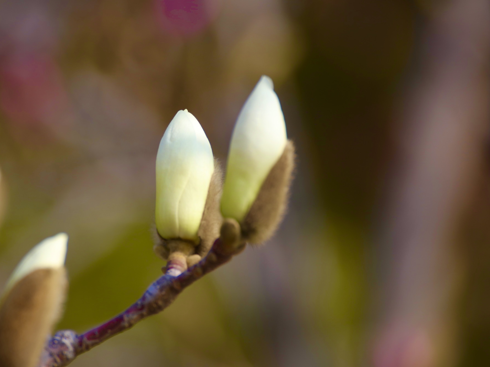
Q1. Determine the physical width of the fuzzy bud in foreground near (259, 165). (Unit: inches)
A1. Probably around 0.6 inches.

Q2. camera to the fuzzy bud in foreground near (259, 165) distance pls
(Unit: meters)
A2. That's 0.162 meters.

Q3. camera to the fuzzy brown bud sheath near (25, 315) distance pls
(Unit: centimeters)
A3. About 14.8 centimeters from the camera.

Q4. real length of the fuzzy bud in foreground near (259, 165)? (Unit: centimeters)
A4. 4.0 centimeters end to end.

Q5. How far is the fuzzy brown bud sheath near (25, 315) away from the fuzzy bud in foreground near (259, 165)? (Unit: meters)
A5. It's about 0.064 meters.

